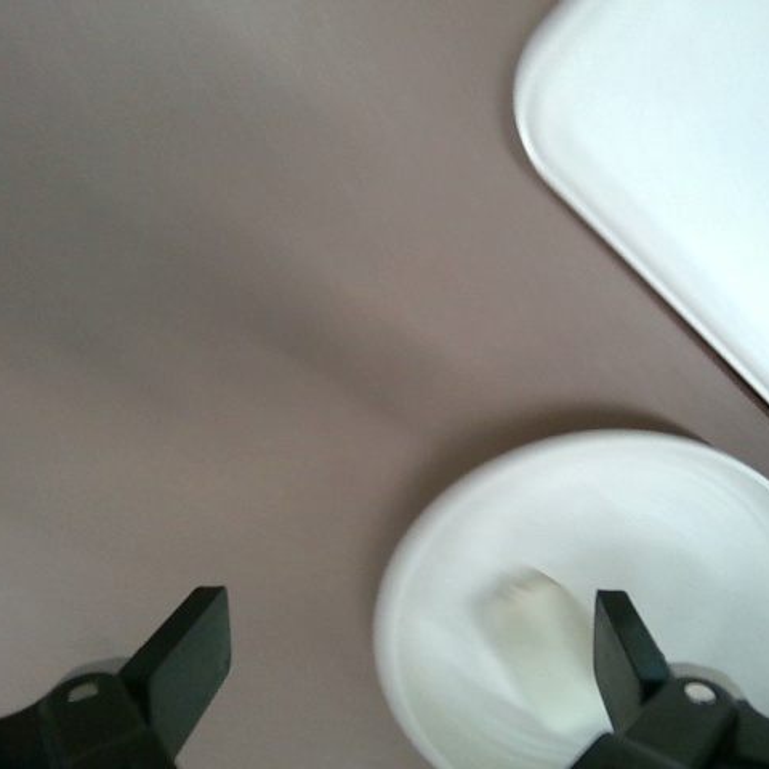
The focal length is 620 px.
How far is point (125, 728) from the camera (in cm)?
9.5
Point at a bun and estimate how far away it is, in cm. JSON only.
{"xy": [529, 616], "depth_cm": 28.2}
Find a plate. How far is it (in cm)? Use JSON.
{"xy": [702, 529], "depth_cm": 27.3}
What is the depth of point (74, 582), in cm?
30.1
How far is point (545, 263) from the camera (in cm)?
25.4
